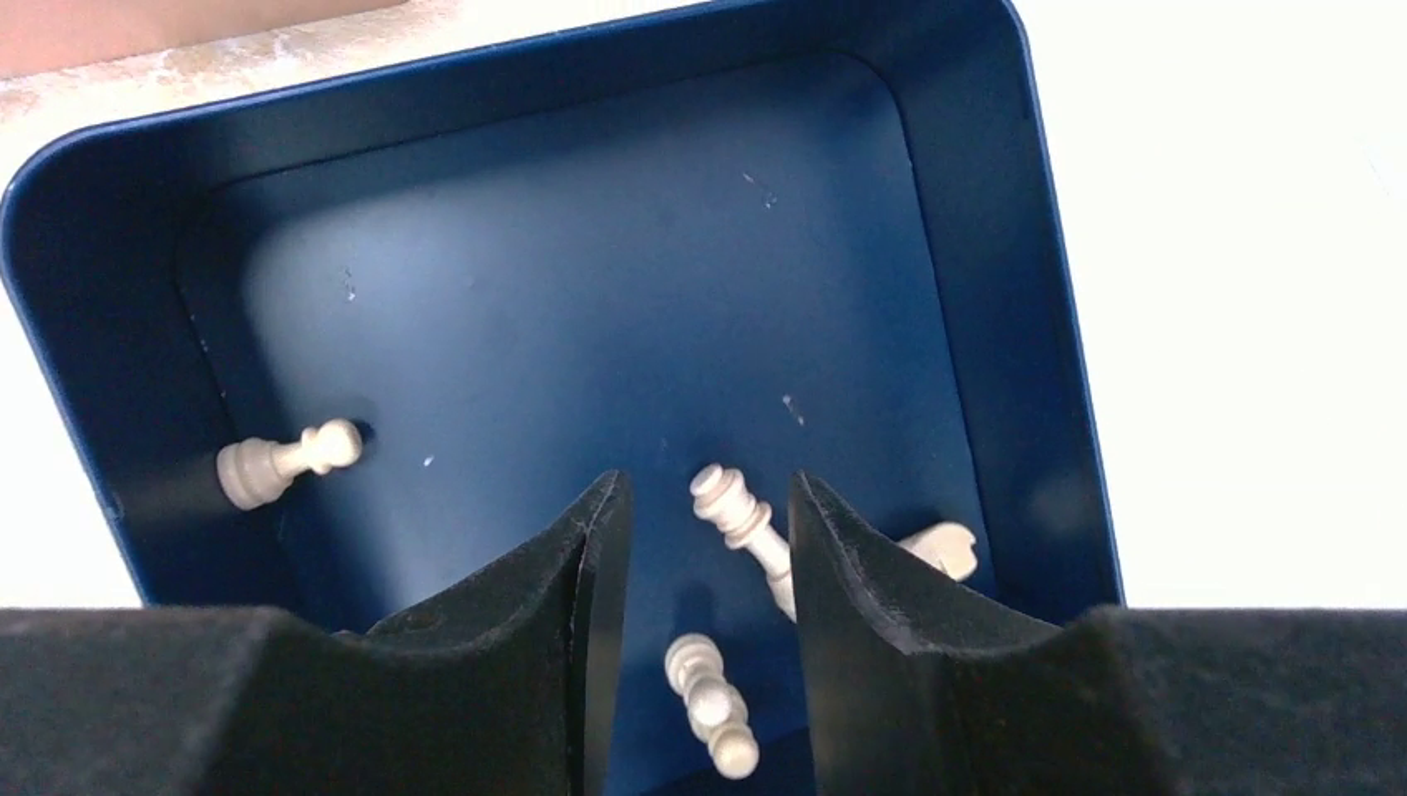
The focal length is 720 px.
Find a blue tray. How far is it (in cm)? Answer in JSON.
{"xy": [652, 247], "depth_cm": 18.6}
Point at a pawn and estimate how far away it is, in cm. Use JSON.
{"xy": [261, 465], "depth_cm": 15.8}
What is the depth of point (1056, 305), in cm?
15.5
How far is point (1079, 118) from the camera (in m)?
0.211
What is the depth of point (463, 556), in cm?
18.4
